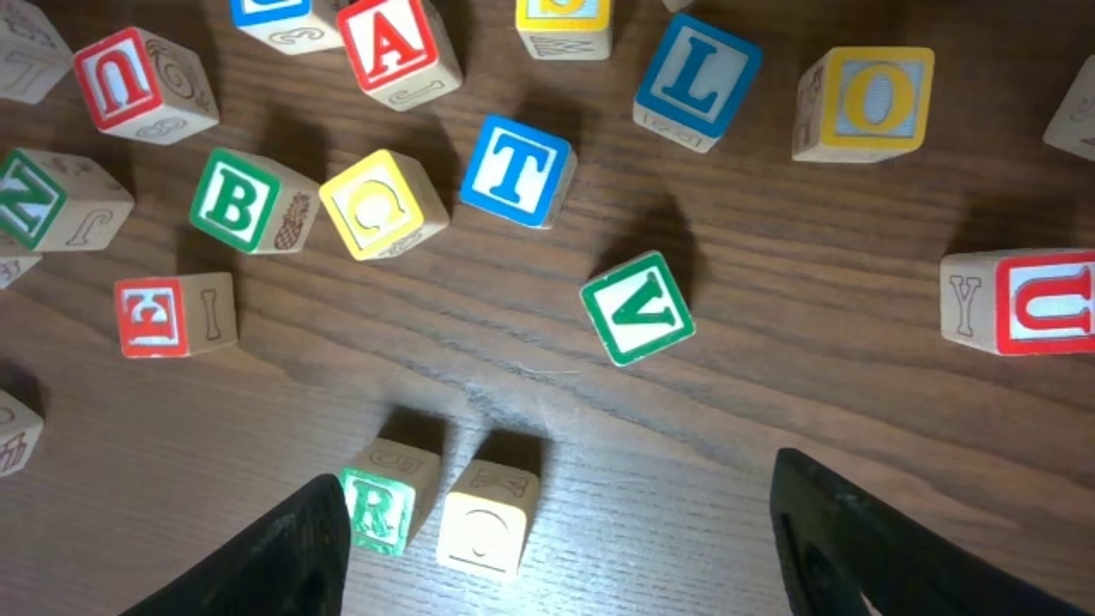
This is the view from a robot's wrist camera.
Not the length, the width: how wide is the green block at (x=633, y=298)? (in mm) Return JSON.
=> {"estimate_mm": 29}
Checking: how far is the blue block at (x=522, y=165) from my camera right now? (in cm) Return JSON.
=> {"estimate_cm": 18.2}
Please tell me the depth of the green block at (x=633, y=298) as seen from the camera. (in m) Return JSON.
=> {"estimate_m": 0.182}
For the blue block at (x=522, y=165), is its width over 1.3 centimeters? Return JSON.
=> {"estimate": true}
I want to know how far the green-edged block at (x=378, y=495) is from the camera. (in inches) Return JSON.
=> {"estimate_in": 8.1}
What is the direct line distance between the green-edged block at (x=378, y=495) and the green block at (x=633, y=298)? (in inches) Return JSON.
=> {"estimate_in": 4.7}
